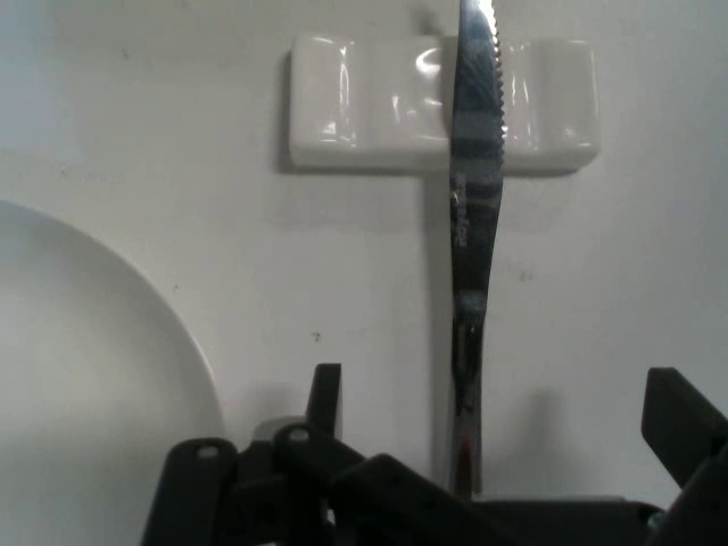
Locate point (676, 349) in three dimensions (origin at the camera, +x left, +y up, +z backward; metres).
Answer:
(-0.110, -0.027, -0.244)

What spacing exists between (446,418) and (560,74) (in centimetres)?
12.2

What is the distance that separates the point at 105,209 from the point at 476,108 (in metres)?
0.129

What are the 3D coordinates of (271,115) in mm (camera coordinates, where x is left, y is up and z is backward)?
(33, 55, -242)

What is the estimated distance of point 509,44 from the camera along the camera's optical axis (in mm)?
231

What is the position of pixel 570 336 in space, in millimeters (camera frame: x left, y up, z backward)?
(-72, -22, -242)

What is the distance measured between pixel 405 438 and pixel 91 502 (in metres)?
0.103

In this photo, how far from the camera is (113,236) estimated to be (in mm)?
236

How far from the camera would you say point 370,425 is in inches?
9.24

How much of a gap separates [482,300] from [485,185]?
39 mm

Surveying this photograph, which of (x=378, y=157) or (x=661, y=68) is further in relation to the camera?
(x=661, y=68)

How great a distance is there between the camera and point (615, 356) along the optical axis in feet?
0.796

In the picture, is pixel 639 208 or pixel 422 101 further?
pixel 639 208

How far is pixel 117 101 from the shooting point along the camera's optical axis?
9.43 inches

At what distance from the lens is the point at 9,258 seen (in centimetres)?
22.1

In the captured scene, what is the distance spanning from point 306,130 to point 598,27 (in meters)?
0.117

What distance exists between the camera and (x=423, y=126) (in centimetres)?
22.5

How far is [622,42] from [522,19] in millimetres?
38

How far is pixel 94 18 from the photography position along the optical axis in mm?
241

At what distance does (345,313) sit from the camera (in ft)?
0.781
